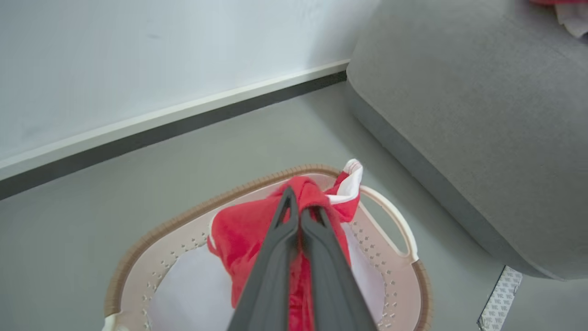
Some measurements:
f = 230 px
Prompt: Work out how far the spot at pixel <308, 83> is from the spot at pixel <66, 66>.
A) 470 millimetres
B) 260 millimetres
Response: A

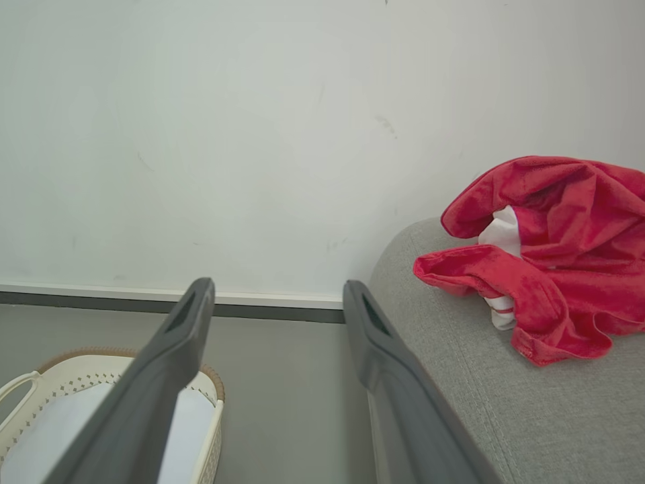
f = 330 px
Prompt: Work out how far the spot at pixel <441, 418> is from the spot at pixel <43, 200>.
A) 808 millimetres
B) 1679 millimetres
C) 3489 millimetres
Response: A

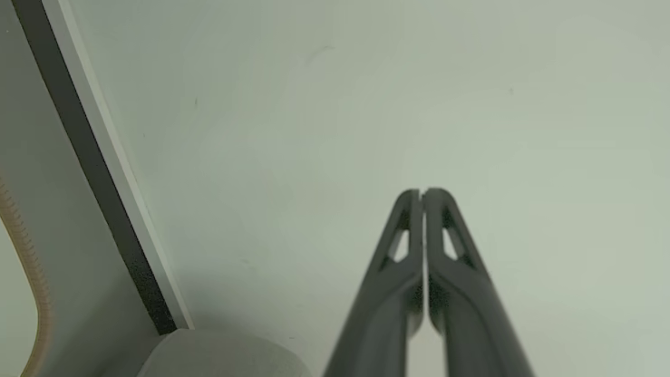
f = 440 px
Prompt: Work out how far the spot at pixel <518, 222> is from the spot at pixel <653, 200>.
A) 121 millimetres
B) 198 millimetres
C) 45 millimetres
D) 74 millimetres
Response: B

